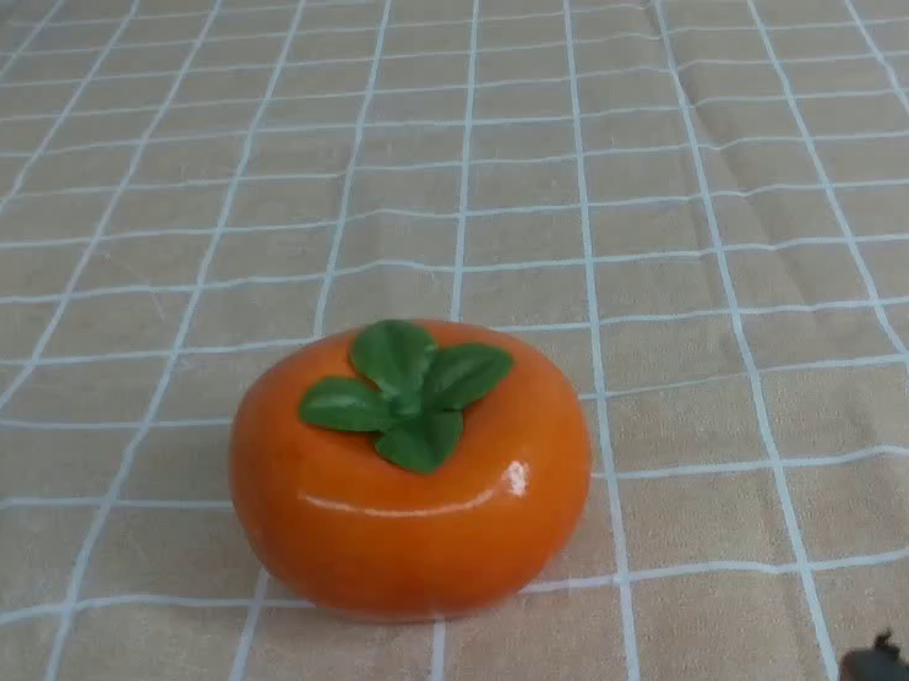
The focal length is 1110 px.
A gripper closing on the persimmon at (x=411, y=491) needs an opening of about 9 cm.
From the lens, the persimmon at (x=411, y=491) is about 25 cm away.
